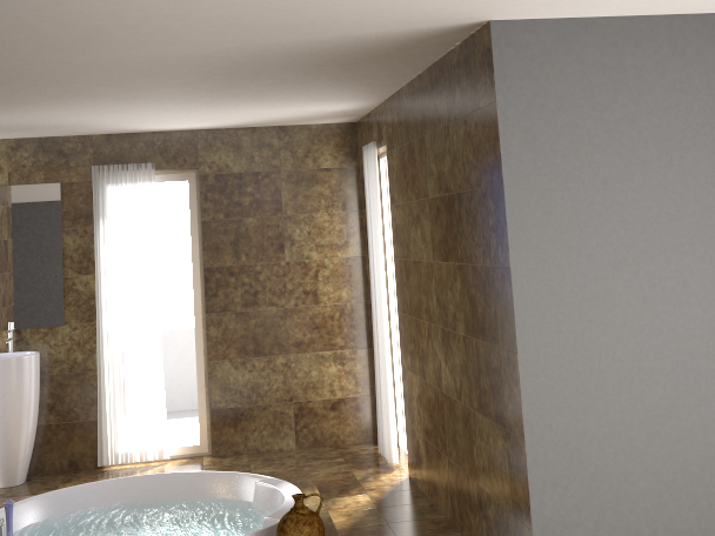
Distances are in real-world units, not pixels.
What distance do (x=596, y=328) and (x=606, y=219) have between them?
1.53ft

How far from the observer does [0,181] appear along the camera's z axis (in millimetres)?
7699

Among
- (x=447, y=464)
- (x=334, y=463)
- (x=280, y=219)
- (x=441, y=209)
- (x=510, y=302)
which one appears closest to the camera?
(x=510, y=302)

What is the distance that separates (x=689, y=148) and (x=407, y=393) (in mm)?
2936

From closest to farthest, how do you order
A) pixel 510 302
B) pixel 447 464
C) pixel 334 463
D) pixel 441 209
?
pixel 510 302, pixel 441 209, pixel 447 464, pixel 334 463

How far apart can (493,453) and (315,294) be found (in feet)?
11.2

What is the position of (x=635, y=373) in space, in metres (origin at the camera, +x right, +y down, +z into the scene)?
(1.18, 0.44, 4.46)

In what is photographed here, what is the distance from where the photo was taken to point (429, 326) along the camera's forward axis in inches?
237

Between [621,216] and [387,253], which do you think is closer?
[621,216]

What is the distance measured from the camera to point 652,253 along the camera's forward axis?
446 centimetres

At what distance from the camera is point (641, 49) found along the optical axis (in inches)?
175

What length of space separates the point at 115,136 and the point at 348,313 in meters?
2.28

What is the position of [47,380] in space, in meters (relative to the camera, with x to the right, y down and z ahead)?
(-2.31, 0.82, 7.80)

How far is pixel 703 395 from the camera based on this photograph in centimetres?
451

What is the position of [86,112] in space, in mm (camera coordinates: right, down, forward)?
(-1750, -1002, 6482)

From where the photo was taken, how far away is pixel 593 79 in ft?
14.5

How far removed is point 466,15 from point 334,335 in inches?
168

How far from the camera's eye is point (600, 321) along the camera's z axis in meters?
4.43

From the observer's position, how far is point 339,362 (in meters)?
8.13

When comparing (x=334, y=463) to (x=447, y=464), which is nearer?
(x=447, y=464)

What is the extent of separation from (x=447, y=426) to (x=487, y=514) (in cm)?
76

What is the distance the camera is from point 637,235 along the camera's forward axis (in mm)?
4451

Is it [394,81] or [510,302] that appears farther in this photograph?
[394,81]
